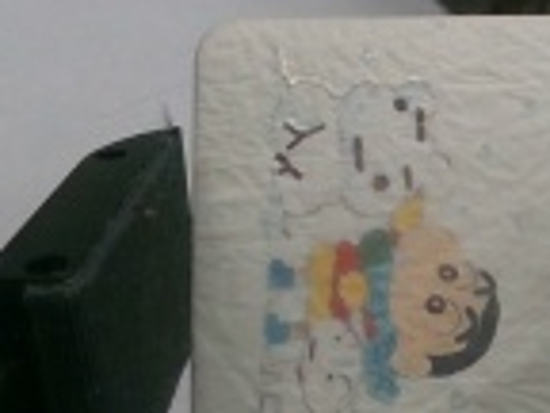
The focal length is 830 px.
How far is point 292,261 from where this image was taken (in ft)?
0.30

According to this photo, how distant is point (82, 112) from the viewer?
0.754ft

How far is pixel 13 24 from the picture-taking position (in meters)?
0.25

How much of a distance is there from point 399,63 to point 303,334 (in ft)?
0.11

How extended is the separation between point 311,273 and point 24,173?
0.462 feet

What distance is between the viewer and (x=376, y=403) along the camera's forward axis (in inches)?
3.41

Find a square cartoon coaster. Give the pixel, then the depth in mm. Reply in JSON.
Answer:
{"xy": [433, 250], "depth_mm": 91}

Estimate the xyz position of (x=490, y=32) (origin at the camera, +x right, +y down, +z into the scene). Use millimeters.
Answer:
(26, -21, 98)

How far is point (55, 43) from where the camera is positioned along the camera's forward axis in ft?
0.81

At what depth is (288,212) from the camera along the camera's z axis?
0.09 m

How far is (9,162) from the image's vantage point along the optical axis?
0.712 feet

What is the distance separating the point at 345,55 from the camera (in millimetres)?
99

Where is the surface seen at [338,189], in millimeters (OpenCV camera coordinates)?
(7, -2, 94)
